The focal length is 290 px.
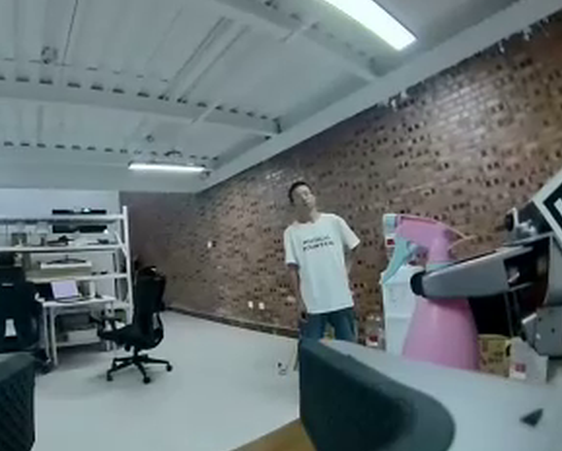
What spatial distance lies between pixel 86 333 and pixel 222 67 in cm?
351.4

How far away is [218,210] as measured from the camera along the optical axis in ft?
16.08

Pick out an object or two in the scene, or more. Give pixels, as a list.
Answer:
- bottle (438, 310)

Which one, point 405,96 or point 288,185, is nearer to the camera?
point 405,96

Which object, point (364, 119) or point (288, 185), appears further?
point (288, 185)

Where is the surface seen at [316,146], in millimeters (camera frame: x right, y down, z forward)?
(446, -941, 3656)

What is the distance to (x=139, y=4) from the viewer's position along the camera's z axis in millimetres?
1562

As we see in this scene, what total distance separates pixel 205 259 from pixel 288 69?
3.48 m

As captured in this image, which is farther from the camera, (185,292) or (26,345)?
(185,292)

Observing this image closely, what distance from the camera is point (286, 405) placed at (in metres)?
2.06

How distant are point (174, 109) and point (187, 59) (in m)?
0.72

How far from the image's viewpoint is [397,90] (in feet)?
9.56

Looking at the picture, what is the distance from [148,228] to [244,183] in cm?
370.8

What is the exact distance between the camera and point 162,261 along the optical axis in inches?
250.58

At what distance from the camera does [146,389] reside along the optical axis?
2205 mm

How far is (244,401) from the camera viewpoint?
2.12 m

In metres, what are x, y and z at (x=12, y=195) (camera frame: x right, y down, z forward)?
(-5.555, -0.609, 4.454)

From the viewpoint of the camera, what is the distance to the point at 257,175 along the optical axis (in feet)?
14.16
